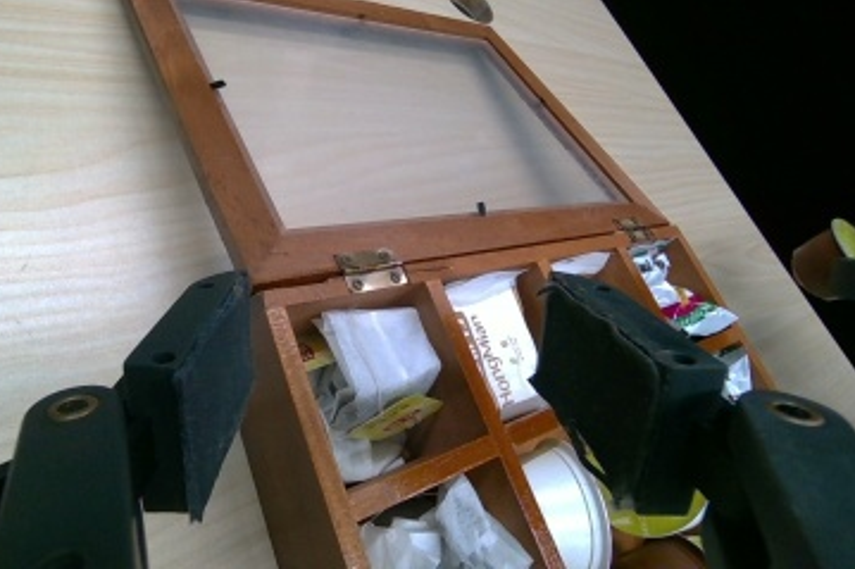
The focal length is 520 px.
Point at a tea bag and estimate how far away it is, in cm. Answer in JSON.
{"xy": [384, 370], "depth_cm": 16.5}
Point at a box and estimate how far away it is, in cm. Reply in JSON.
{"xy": [401, 170], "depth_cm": 28.4}
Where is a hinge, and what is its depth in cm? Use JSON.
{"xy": [370, 265], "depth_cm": 17.8}
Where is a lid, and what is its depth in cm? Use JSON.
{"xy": [377, 132], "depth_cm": 28.9}
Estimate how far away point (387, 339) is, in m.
0.175
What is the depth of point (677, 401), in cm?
7.0
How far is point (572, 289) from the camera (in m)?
0.096
